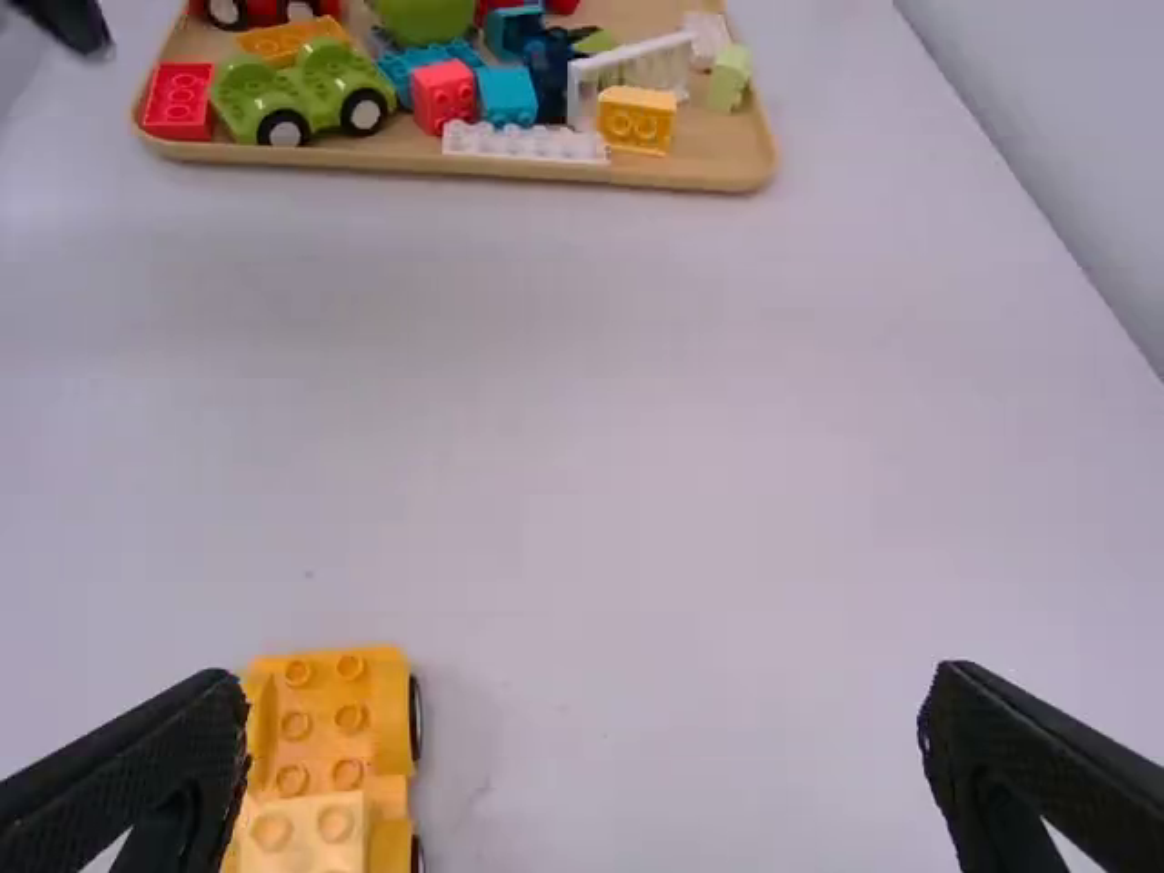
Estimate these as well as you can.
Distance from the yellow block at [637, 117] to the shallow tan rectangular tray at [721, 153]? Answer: That's roughly 6.2 centimeters.
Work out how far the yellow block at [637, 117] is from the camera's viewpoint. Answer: 42.9 centimeters or so.
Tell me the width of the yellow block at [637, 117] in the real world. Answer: I'd say 4.6 centimeters.
